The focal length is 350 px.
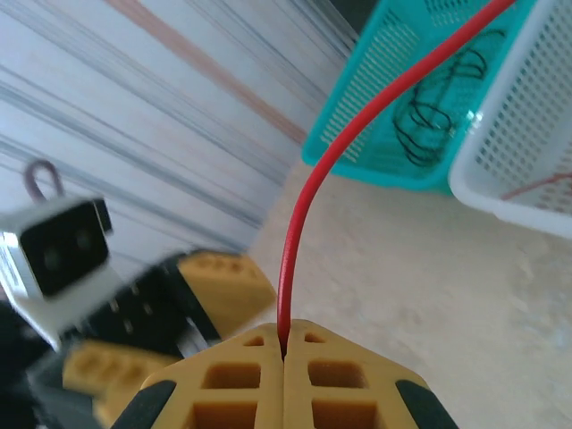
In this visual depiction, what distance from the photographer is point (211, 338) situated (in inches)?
9.08

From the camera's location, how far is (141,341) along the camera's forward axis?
199mm

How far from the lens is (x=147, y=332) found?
204 millimetres

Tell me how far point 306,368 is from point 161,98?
677 mm

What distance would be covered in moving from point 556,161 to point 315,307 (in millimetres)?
368

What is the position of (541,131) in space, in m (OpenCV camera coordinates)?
(0.281, -0.088, 0.381)

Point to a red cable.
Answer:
(302,203)

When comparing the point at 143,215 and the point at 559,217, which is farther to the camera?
the point at 143,215

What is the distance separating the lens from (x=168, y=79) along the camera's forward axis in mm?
654

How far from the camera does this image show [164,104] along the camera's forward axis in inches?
26.01

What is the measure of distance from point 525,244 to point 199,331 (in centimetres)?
35.2

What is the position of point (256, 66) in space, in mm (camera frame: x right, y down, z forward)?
(-56, -305, 735)

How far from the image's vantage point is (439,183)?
1.222ft

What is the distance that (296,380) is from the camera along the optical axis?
0.211 ft

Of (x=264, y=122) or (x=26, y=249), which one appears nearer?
(x=26, y=249)

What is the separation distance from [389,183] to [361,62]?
271 millimetres

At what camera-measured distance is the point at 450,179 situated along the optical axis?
14.01 inches

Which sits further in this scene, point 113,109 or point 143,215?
point 143,215
